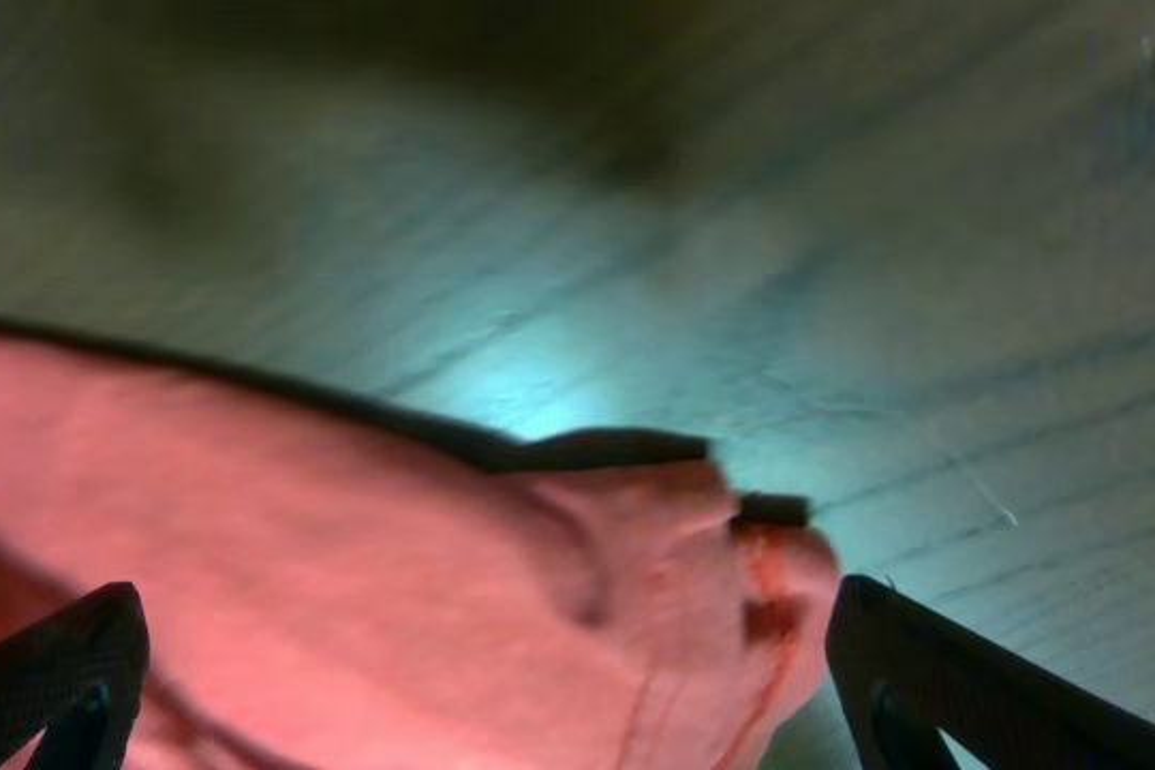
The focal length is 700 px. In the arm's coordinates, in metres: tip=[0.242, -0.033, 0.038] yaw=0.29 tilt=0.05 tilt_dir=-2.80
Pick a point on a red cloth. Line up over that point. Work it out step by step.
Red cloth: pixel (424, 612)
Where the gripper would land: (495, 438)
Gap right in the image ≈ -0.016 m
Gap up in the image ≈ -0.050 m
Image right, in the arm's axes = (cos(yaw), sin(yaw)) = (cos(0.29), sin(0.29)) = (0.958, 0.286)
Image up, in the arm's axes = (-sin(yaw), cos(yaw)) = (-0.286, 0.958)
Move = gap right × image right + gap up × image up = -0.016 × (0.958, 0.286) + (-0.050) × (-0.286, 0.958) = (-0.001, -0.052) m
Target = tip + move = (0.242, -0.033) + (-0.001, -0.052) = (0.241, -0.085) m
Distance to move = √((-0.001)² + (-0.052)²) = 0.052 m
Lined up before the move (within 0.02 m)? 0.052 ≥ 0.02, so no
